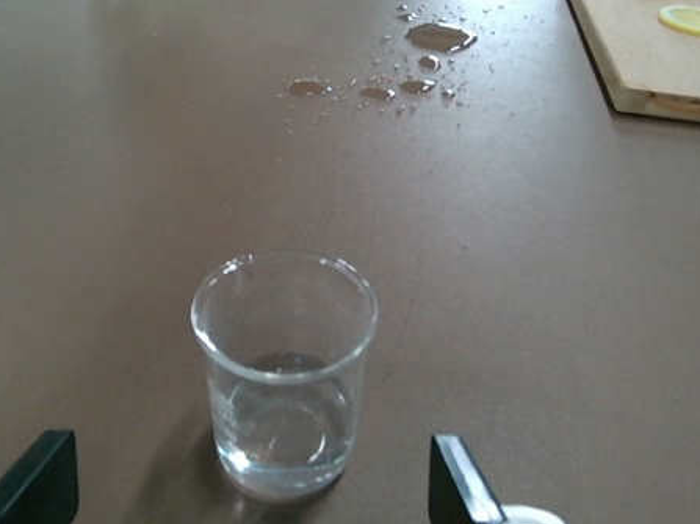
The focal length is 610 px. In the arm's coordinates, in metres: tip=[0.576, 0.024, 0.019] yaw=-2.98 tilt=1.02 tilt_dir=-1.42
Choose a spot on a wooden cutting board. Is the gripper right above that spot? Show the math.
Wooden cutting board: pixel (661, 71)
Where the gripper would land: (261, 490)
Offset right in the picture ~ 0.254 m
Offset up in the picture ~ 0.275 m
Picture right, in the arm's axes = (cos(yaw), sin(yaw)) = (cos(-2.98), sin(-2.98)) = (-0.987, -0.161)
Picture up, in the arm's axes = (-sin(yaw), cos(yaw)) = (0.161, -0.987)
Move = offset right * picture right + offset up * picture up = 0.254 * (-0.987, -0.161) + 0.275 * (0.161, -0.987) = (-0.206, -0.312) m
Goal = tip + move = (0.576, 0.024) + (-0.206, -0.312) = (0.370, -0.288) m
Distance to move = sqrt((-0.206)**2 + (-0.312)**2) = 0.374 m
Lined up (within 0.02 m)? 0.374 >= 0.02, so no
